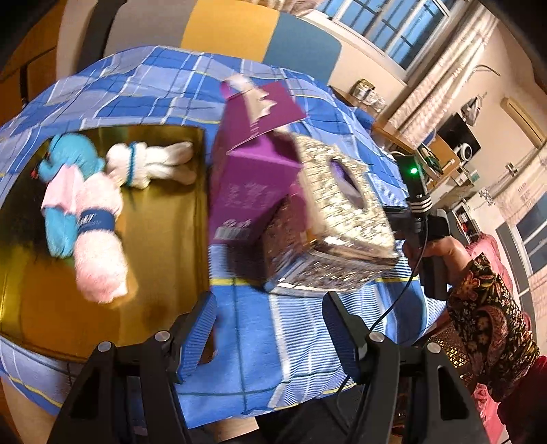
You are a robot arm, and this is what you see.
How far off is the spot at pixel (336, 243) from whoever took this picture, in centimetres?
15.1 cm.
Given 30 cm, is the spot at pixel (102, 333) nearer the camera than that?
Yes.
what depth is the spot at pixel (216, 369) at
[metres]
0.157 m.
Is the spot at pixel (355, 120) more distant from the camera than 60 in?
No.
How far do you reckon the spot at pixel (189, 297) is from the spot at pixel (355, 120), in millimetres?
944 mm.
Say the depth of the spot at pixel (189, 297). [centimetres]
18.4 cm.
